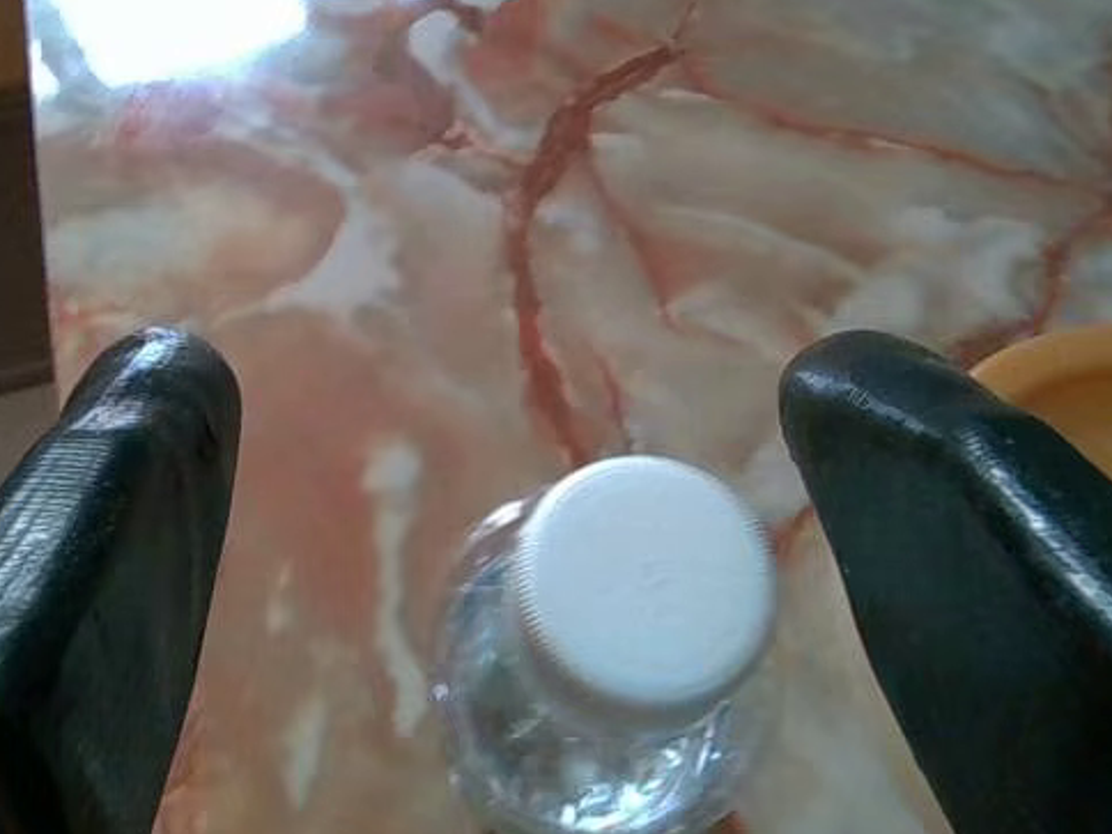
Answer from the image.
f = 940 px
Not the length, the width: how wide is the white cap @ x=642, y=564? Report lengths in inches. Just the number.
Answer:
1.1
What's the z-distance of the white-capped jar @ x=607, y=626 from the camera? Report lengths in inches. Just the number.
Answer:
3.8
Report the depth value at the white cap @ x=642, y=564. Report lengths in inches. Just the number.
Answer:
3.9
